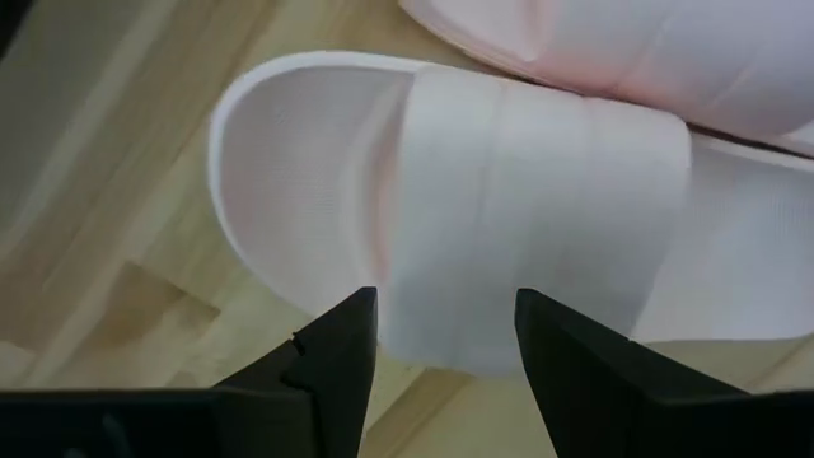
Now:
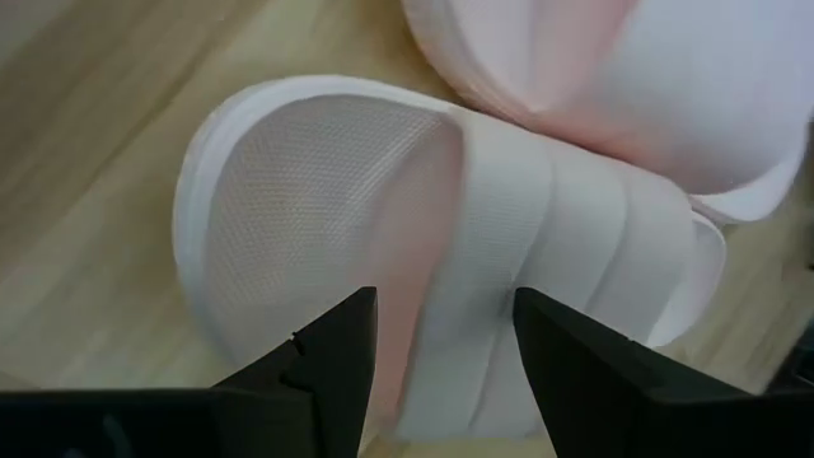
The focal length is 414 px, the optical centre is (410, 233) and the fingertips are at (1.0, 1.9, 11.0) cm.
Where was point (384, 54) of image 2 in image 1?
[392, 28]
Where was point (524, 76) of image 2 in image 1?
[516, 28]
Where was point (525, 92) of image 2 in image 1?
[518, 43]
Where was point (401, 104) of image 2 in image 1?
[369, 69]
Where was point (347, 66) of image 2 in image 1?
[358, 43]
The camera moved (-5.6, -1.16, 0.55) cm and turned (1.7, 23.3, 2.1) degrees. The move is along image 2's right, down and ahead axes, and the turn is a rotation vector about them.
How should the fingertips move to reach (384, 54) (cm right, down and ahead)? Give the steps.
Same point in image 1: (392, 28)
Lens distortion: small
Corrected for the turn = (392, 28) rotated by (-1.7, -23.3, -2.1) degrees = (203, 25)
Disparity in x = 203 − 384 = -181 px
Pixels from centre = 203 − 410 = -207 px
Depth = (focal length × move right − pixels from centre × move ahead) / disparity = (414 × (-5.6) − (-207) × 0.55) / (-181) = (-2318.4 − (-113.85)) / (-181) = -2204.55 / (-181) = 12.2 cm
Right of the camera = (x − centre x) × depth / focal length = (384 − 410) × 12.2 / 414 = -0.8 cm
Down from the camera = (y − centre y) × depth / focal length = (54 − 233) × 12.2 / 414 = -5.3 cm
From the fingertips = (right, down, depth) − fingertips = (-0.8, -5.3, 12.2) − (1.0, 1.9, 11.0) = (-1.8, -7.2, 1.2) cm
Between the fingers? no
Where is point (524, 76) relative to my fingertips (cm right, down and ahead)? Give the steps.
Same point in image 1: (516, 28)
Lens distortion: small
Corrected for the turn = (516, 28) rotated by (-1.7, -23.3, -2.1) degrees = (337, 46)
Disparity in x = 337 − 524 = -187 px
Pixels from centre = 337 − 410 = -73 px
Depth = (focal length × move right − pixels from centre × move ahead) / disparity = (414 × (-5.6) − (-73) × 0.55) / (-187) = (-2318.4 − (-40.15)) / (-187) = -2278.25 / (-187) = 12.2 cm
Right of the camera = (x − centre x) × depth / focal length = (524 − 410) × 12.2 / 414 = 3.4 cm
Down from the camera = (y − centre y) × depth / focal length = (76 − 233) × 12.2 / 414 = -4.6 cm
From the fingertips = (right, down, depth) − fingertips = (3.4, -4.6, 12.2) − (1.0, 1.9, 11.0) = (2.4, -6.5, 1.2) cm
Between the fingers? no
